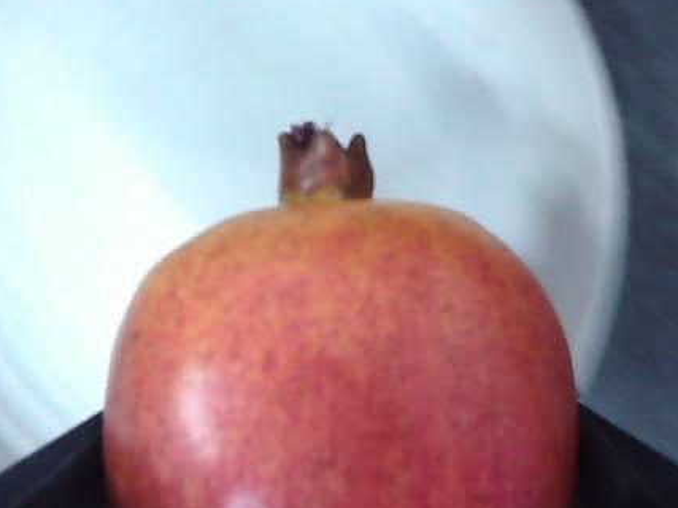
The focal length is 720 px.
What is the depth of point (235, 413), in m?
0.089
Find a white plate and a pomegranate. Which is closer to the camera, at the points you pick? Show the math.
White plate: pixel (88, 56), depth ≈ 20.7 cm
Pomegranate: pixel (342, 413), depth ≈ 8.7 cm
Compare the depths: 8.7 < 20.7
Answer: pomegranate
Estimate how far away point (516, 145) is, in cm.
18.3
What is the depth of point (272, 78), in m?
0.200
